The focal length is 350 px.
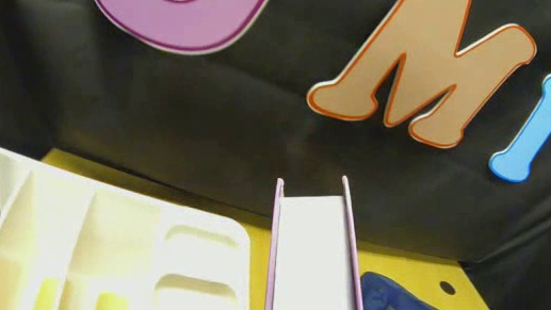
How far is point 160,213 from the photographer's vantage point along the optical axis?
0.360 meters

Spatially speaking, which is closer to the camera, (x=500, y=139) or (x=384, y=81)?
(x=384, y=81)

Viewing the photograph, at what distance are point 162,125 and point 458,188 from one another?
0.584 meters

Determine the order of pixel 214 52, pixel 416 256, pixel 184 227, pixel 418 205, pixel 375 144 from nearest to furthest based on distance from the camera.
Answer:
pixel 184 227
pixel 214 52
pixel 375 144
pixel 418 205
pixel 416 256

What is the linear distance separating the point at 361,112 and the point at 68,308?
51.9cm

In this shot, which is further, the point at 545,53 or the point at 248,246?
the point at 545,53

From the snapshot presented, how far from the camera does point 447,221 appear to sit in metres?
0.708

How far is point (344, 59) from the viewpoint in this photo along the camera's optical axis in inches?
17.35

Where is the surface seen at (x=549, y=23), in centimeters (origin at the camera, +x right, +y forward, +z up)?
(45.3, 40.4, 27.2)

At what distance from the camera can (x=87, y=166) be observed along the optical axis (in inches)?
23.09

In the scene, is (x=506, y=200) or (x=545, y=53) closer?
(x=545, y=53)

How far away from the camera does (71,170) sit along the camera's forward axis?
578 mm

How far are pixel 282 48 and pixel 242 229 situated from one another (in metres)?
0.264

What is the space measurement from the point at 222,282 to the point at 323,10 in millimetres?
382

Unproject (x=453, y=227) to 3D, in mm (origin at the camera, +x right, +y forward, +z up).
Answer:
(429, 729, -197)

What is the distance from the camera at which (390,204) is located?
652 mm

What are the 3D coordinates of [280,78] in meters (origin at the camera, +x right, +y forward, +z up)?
(0.006, 0.459, 0.120)

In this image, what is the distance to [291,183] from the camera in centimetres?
59.9

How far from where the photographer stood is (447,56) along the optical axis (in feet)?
1.428

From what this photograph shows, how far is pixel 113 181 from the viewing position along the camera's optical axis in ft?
1.959

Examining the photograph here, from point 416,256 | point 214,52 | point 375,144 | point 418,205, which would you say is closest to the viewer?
point 214,52

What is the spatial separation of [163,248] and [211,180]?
266 mm

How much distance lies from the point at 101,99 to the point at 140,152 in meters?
0.123
